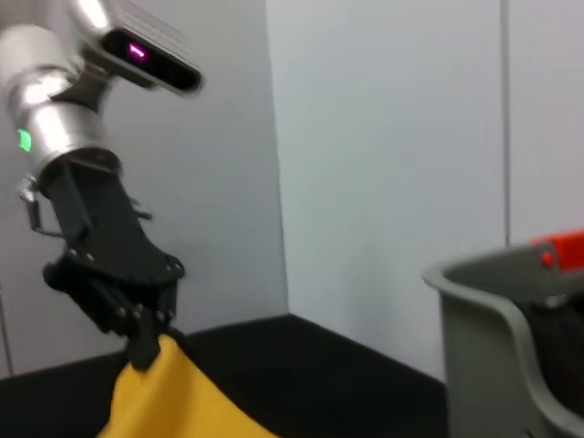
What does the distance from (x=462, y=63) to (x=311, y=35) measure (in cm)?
25.1

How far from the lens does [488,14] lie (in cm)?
51.1

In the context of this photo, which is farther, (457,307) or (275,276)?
(275,276)

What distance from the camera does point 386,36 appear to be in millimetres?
621

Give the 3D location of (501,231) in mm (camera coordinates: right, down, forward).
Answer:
(196, 11, 532)

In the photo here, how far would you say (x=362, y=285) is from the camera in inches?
28.42

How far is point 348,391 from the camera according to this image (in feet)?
2.039

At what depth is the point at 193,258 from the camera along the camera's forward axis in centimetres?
79.5

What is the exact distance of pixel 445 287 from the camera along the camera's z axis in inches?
10.27

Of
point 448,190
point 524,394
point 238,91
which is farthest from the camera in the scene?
point 238,91

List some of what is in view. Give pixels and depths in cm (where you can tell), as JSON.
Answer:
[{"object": "towel", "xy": [169, 408]}, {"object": "pale wall", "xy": [383, 156], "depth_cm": 65.2}]

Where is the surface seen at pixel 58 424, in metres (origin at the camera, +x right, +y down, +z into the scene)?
(-0.245, 0.216, 0.601)

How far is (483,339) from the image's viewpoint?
0.800ft

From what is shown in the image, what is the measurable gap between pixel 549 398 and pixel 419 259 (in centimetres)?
41.9

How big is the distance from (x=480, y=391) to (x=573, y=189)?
280 millimetres

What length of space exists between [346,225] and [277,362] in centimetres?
19.5

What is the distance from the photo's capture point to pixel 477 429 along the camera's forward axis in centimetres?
25.8
